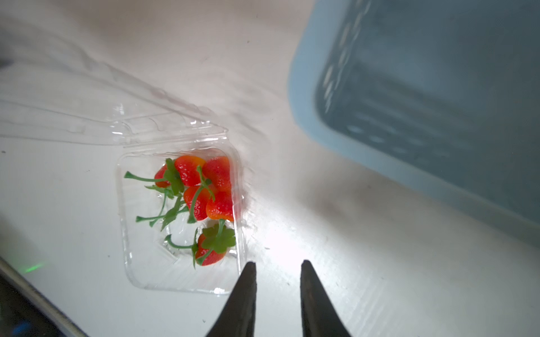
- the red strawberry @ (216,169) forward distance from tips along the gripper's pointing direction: 73 mm.
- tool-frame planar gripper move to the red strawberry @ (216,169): 45 mm to the left / 18 mm up.
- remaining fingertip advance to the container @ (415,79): 77 mm.
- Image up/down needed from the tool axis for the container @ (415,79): Up.
